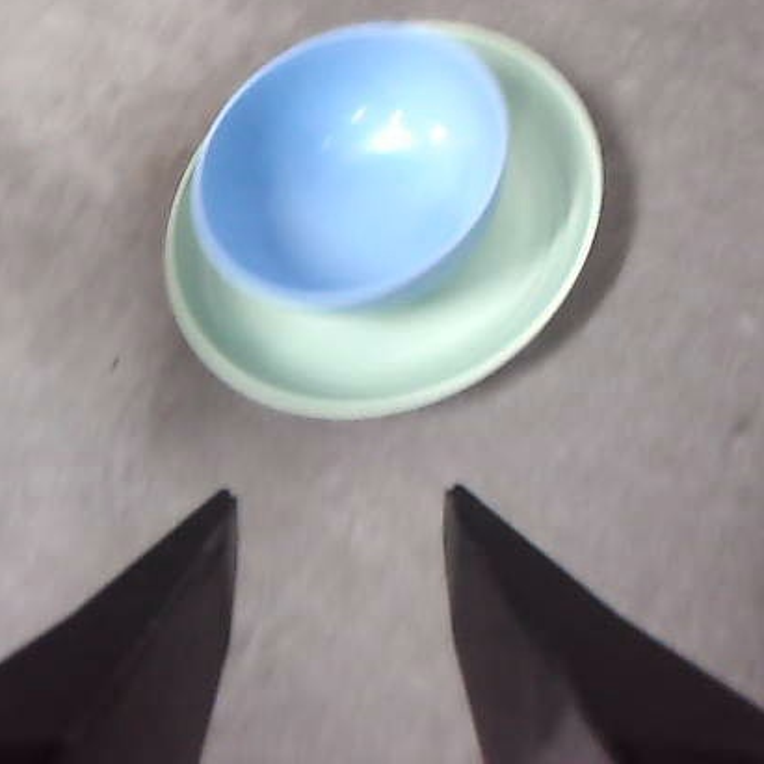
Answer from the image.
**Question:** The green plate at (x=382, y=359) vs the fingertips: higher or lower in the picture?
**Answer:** higher

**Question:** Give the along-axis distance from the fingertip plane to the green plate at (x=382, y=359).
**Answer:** 22.3 centimeters

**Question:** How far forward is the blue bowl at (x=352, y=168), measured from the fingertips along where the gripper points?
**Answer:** 28.7 centimeters

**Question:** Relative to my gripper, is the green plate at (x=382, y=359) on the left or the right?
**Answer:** right

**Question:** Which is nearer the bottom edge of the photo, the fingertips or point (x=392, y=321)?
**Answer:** the fingertips

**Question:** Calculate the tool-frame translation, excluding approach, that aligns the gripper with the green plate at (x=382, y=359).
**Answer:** 1.9 centimeters to the right, then 7.5 centimeters down

